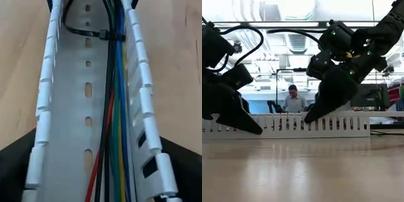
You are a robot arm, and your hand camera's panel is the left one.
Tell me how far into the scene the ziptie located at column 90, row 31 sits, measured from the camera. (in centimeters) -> 15.7 cm.
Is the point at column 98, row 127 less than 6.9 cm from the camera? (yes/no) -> No.
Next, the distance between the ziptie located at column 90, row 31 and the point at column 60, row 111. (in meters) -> 0.072 m.
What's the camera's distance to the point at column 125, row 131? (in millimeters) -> 115 mm.
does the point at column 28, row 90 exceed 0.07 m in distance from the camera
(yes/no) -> Yes.
